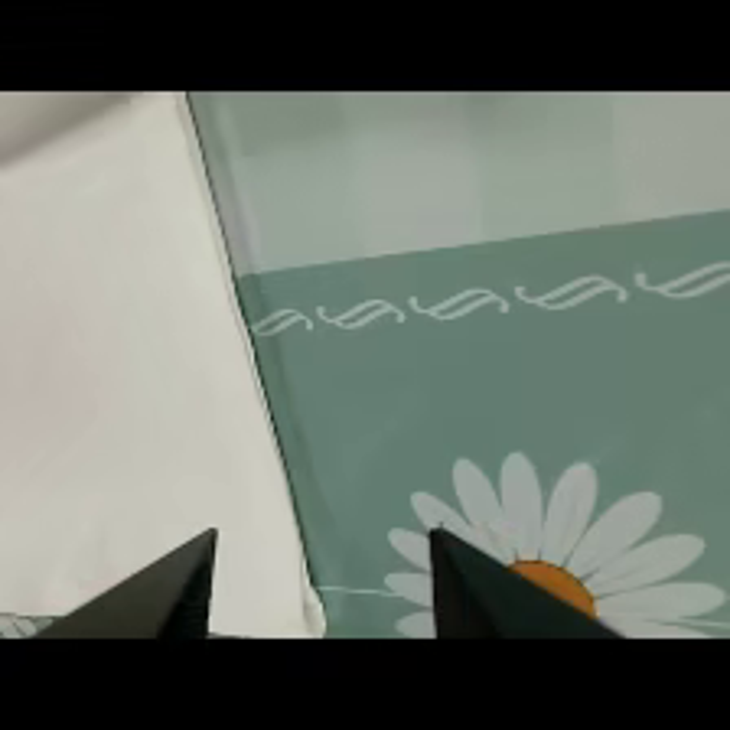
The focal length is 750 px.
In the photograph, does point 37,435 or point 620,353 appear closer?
point 620,353

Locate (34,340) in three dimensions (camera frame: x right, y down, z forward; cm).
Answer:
(-13.0, -3.0, 34.2)

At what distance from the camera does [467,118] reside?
23.1 cm

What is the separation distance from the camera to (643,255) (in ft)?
0.738

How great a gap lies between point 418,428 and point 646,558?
0.091 m

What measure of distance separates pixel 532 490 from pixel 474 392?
1.65 inches

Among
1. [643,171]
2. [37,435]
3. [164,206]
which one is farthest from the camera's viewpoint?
[37,435]

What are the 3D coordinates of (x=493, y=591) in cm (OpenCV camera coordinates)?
(3.6, 3.8, 15.3)

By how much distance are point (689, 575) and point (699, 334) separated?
0.086m

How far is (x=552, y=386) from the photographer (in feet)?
0.825

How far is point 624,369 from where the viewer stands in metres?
0.239

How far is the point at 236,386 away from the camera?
307 mm

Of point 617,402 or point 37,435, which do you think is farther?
point 37,435

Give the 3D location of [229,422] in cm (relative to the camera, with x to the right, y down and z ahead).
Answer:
(-3.7, 0.7, 31.4)

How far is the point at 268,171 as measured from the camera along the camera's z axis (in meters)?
0.264

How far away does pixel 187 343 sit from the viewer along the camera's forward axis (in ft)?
1.012

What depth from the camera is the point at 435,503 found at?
289mm

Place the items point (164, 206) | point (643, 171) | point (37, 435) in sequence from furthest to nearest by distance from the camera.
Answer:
point (37, 435), point (164, 206), point (643, 171)

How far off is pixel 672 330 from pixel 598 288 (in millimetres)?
26

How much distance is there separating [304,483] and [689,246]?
0.167 meters

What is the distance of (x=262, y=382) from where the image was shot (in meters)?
0.302

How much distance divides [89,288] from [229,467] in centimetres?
9.7
